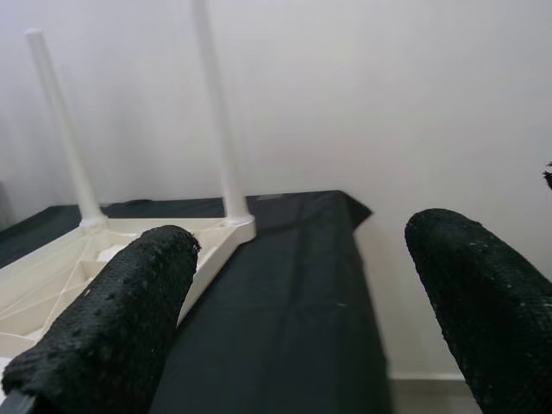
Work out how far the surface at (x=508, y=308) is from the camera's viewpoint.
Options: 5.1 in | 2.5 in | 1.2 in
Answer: 2.5 in
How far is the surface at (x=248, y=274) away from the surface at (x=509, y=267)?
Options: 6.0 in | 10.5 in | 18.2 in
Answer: 18.2 in
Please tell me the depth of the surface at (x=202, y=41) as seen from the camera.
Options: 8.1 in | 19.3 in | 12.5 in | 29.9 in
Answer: 19.3 in
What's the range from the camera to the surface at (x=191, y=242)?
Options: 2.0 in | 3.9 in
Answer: 3.9 in
